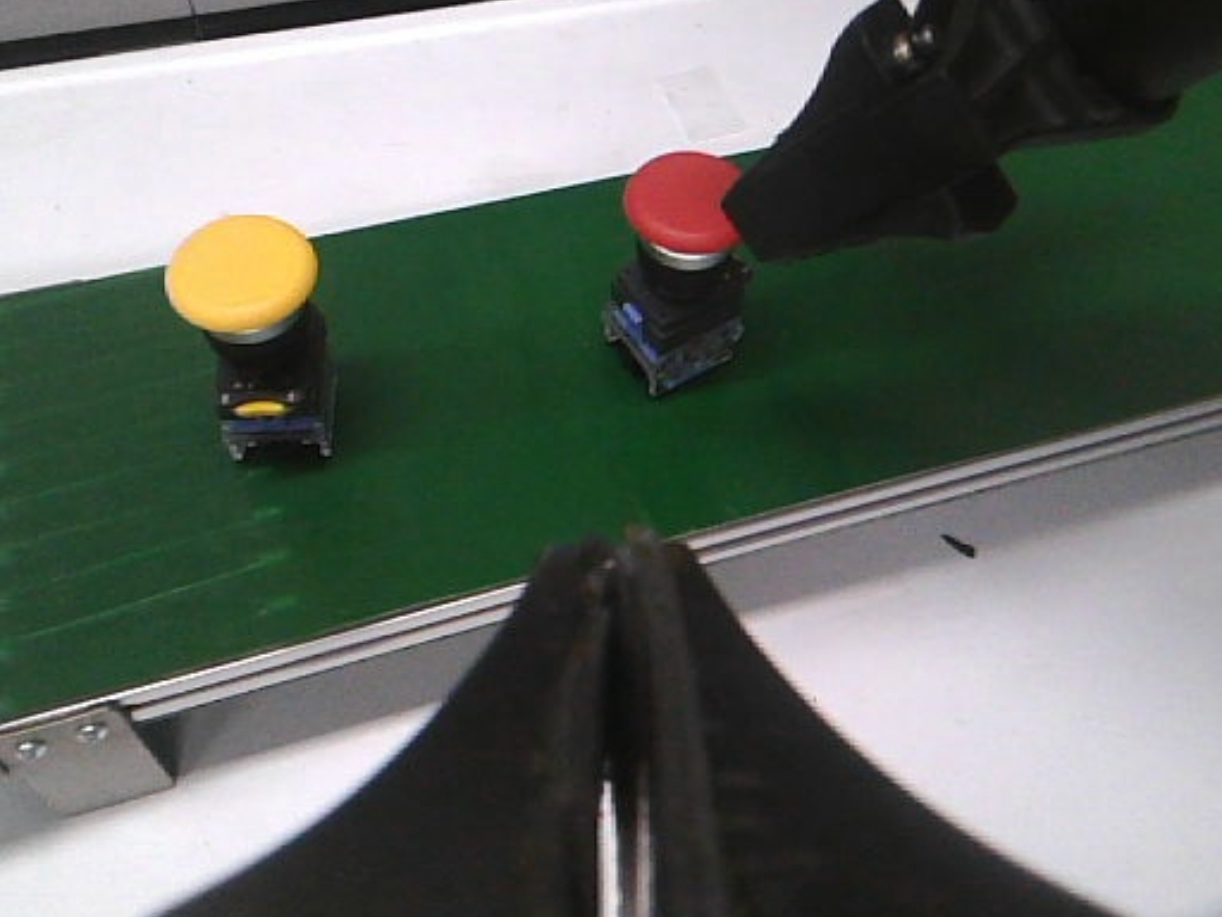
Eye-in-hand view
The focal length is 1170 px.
<question>To make the yellow button seen at [242, 273] bump the reddish button seen at [671, 201] by a sideways shove, should the shove go rightward or leftward, as the camera sees it?</question>
<answer>rightward</answer>
<question>If a pan meant to centre the yellow button seen at [242, 273] went the wrong way, which edge of the view would the yellow button seen at [242, 273] drift toward, left or right?</question>
<answer>left</answer>
